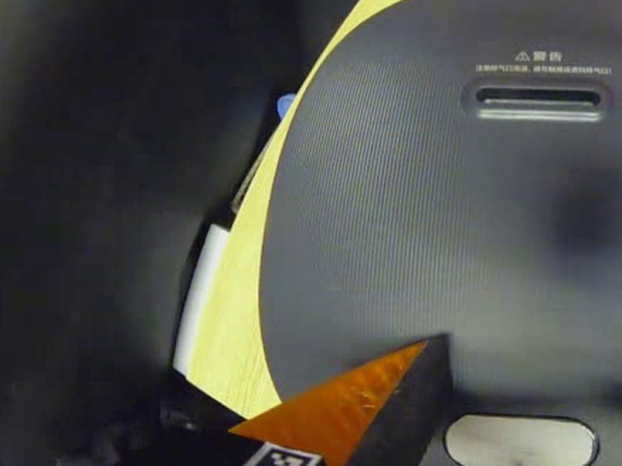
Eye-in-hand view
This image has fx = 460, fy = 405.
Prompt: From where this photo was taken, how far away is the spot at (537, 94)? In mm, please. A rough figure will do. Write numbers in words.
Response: One hundred sixty-three millimetres

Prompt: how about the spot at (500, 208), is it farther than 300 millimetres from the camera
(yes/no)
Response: No

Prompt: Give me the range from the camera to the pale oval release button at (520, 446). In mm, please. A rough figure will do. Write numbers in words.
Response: One hundred forty-five millimetres

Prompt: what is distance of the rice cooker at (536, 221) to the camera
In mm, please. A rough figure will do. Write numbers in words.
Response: One hundred fifty-three millimetres

